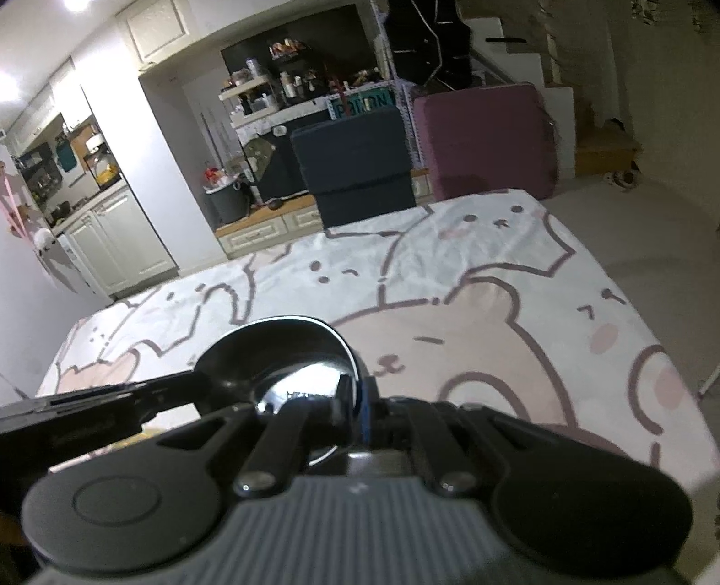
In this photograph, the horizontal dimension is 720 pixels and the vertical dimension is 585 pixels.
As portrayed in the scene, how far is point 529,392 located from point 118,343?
724mm

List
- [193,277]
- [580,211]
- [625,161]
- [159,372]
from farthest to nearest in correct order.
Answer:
1. [625,161]
2. [580,211]
3. [193,277]
4. [159,372]

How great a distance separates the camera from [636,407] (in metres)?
0.232

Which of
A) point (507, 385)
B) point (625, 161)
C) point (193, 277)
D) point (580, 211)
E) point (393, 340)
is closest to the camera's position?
point (507, 385)

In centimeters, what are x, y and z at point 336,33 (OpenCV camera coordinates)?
(-15.2, -170.5, 175.7)

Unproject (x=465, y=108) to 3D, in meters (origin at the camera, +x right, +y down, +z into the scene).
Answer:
(0.556, -0.972, 1.546)

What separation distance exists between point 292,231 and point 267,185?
1.191 ft

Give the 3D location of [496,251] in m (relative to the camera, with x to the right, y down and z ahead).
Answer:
(0.198, -0.061, 0.463)

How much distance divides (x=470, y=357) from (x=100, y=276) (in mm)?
3111

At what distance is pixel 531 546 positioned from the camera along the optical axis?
0.115 ft

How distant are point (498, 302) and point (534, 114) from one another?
1809 mm

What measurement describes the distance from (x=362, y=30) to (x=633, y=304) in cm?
221.3

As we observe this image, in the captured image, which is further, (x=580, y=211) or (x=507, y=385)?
(x=580, y=211)

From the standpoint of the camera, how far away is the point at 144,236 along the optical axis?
2.175 m

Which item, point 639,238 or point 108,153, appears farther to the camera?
point 108,153

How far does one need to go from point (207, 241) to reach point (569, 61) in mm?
2964

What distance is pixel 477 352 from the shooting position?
34.8cm

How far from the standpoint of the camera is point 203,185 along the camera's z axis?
6.977ft

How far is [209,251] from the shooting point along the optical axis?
90.03 inches

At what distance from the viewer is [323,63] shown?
180.8 cm

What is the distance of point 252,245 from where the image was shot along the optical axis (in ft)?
7.505

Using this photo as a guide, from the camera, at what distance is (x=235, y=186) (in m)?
2.093
